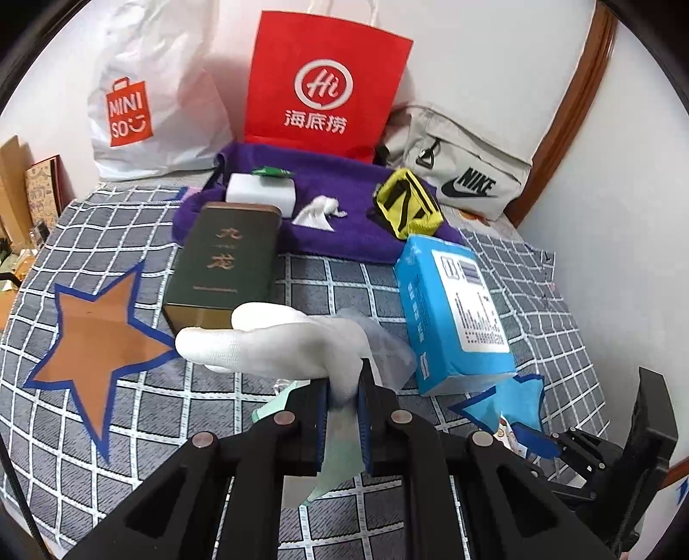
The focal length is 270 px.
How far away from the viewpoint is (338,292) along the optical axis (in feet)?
0.88

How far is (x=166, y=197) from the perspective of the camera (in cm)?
29.0

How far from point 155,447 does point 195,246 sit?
158 millimetres

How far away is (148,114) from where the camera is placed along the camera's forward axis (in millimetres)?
209

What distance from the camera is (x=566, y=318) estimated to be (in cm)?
37.1

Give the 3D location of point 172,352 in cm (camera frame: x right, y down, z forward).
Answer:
(-14.0, 4.4, 18.5)

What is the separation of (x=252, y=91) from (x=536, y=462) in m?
0.61

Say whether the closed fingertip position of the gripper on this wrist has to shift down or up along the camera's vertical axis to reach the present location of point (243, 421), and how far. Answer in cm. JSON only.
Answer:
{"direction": "down", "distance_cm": 5.5}

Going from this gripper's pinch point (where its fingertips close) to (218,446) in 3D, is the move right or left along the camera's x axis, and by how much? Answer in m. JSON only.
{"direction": "left", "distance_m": 0.036}

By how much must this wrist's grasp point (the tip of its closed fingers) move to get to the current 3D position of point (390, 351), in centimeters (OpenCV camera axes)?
(4.6, 1.2, 10.3)

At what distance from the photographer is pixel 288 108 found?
0.32 metres

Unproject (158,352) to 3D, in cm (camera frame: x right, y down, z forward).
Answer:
(-15.3, 4.5, 18.1)

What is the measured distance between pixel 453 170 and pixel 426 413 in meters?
0.41

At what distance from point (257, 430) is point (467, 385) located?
0.20 m

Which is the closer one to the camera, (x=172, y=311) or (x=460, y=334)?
(x=172, y=311)

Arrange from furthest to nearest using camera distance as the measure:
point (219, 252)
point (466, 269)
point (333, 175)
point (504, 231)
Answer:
point (504, 231) > point (333, 175) > point (466, 269) > point (219, 252)

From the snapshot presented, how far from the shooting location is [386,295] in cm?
28.4

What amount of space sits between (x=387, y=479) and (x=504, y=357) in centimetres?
14.5

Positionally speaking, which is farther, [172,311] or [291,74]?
[291,74]

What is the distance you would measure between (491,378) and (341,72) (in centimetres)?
42.8

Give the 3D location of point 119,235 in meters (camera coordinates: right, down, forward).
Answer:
(-0.273, -0.079, 0.234)

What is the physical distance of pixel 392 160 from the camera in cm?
44.4

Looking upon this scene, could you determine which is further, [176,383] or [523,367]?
[523,367]

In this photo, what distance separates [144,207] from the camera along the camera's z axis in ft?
0.89

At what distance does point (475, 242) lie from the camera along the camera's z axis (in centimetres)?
41.2

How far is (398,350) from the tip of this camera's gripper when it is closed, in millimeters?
118

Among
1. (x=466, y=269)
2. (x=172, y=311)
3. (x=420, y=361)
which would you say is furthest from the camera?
(x=466, y=269)
